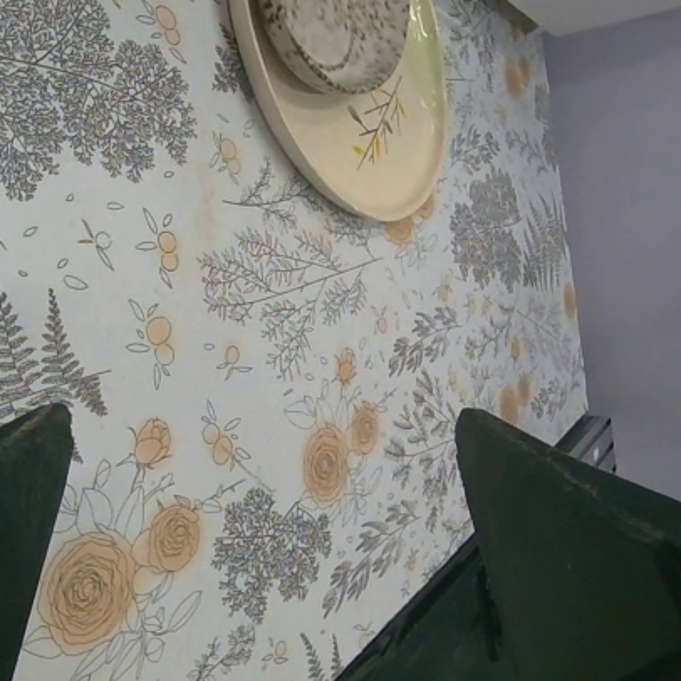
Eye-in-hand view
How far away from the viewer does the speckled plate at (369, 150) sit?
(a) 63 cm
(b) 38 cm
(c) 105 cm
b
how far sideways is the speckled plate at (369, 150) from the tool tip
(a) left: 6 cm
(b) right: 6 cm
b
